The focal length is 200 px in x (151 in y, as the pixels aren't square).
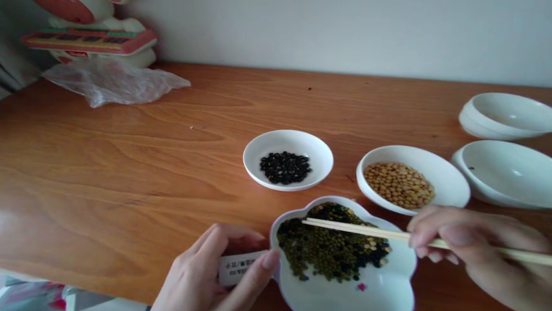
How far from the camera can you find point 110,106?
0.390 metres

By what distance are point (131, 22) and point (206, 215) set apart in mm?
547

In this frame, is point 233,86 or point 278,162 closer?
point 278,162

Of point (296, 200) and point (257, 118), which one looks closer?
point (296, 200)

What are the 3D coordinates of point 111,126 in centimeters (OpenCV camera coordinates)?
(-31.9, -7.4, 36.0)

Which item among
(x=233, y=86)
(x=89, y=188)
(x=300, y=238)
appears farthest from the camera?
(x=233, y=86)

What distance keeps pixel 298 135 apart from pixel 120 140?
31.7 cm

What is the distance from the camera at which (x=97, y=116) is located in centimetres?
37.5

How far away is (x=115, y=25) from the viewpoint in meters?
0.399

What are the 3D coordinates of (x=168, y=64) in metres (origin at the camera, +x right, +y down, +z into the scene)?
(-0.292, -0.330, 0.507)

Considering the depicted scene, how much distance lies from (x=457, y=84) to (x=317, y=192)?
48.7 cm

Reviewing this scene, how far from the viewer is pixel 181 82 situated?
41.6 centimetres

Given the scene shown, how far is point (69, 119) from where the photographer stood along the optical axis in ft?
1.204

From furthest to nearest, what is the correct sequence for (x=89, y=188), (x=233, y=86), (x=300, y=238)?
1. (x=233, y=86)
2. (x=89, y=188)
3. (x=300, y=238)

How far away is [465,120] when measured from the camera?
0.355 metres

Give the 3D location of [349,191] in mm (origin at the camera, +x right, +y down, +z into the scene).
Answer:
(104, 67, 293)

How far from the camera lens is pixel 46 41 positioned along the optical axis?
15.36 inches

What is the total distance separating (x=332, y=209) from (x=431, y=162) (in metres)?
0.153

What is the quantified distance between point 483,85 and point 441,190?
428 millimetres

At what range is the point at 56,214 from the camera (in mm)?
256

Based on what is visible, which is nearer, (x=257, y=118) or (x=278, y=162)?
(x=278, y=162)

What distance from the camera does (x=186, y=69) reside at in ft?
1.615

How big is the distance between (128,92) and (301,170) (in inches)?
16.77
